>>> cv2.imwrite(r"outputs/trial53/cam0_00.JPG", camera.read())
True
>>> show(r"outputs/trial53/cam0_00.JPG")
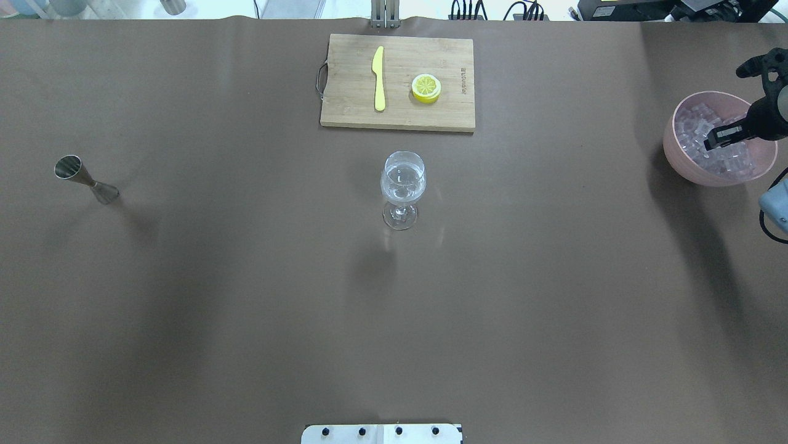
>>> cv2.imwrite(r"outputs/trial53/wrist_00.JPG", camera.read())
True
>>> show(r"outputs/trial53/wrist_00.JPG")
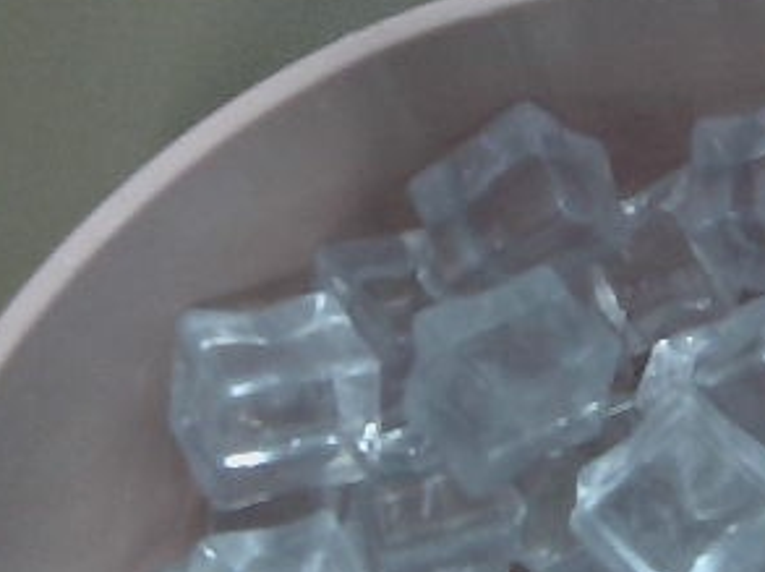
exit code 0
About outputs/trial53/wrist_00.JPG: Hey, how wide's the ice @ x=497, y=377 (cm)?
Around 3.2 cm across.
